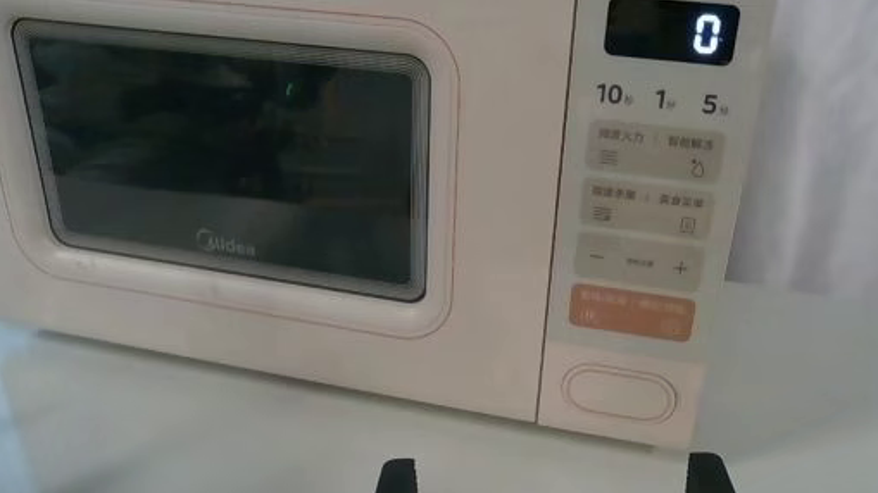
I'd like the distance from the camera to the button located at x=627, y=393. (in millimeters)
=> 345 millimeters
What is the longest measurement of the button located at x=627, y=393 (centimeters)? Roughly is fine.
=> 6 centimeters
